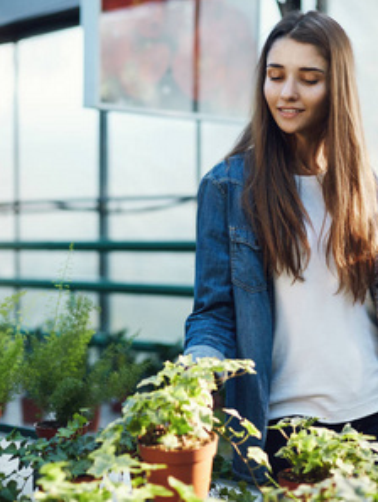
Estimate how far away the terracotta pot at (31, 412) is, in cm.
279.2
